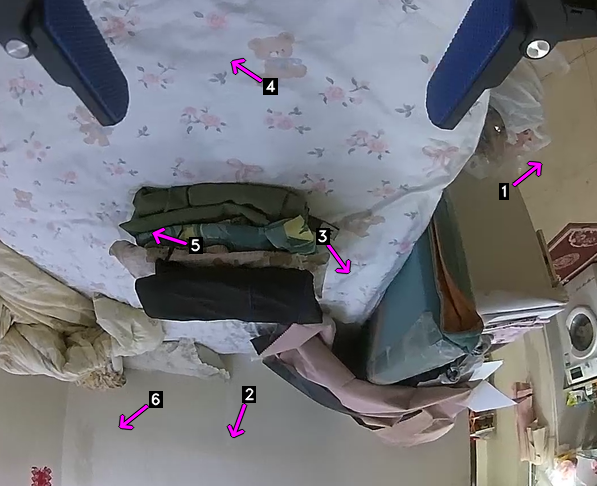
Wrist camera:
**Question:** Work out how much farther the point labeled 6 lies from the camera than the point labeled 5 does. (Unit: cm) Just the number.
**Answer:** 88.6

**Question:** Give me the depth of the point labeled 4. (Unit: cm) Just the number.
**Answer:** 30.3

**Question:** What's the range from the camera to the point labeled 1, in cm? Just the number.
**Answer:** 103.4

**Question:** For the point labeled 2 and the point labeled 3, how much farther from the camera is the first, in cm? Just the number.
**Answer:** 72.5

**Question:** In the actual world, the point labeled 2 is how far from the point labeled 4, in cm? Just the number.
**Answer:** 148.9

